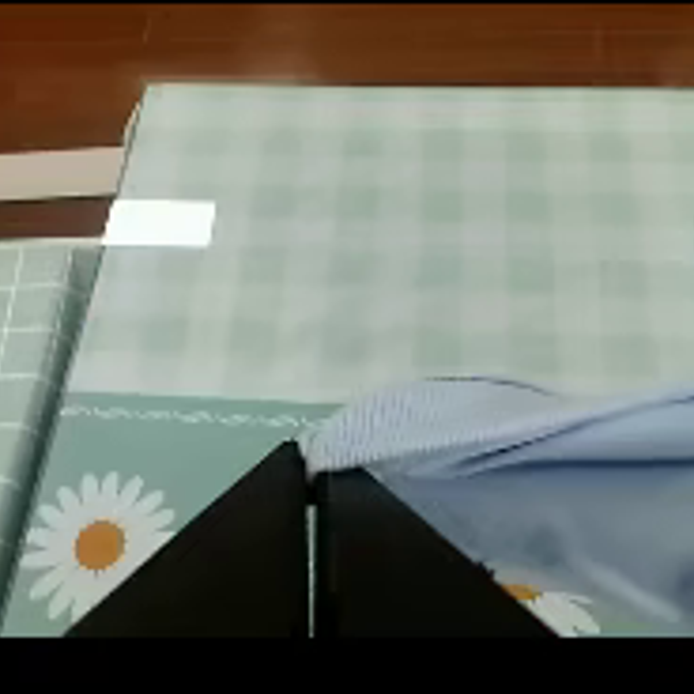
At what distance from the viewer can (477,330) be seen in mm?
752

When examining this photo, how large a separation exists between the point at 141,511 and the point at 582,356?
367 mm

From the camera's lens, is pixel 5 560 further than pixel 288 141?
No

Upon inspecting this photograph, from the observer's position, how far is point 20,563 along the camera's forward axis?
0.673 meters

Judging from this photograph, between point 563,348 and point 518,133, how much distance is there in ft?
0.804

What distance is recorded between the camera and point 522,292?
0.770 m

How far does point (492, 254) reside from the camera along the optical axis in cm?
79.4

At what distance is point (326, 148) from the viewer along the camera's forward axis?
878 millimetres

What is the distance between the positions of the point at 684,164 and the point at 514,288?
0.696 ft

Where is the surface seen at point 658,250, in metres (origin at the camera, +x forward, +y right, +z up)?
(0.784, 0.267, 0.083)

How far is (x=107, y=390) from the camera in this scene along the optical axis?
2.452 ft

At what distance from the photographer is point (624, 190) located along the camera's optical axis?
2.700ft

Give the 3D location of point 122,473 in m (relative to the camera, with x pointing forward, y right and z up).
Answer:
(0.706, -0.175, -0.099)

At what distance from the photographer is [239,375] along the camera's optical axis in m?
0.744

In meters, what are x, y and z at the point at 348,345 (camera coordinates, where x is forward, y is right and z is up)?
(0.753, 0.002, 0.002)

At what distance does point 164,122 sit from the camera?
0.914 m

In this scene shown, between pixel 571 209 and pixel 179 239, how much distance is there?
35.6 cm

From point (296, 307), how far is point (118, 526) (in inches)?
9.19

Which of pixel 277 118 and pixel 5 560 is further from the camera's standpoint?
pixel 277 118

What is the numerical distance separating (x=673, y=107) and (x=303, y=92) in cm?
36.1
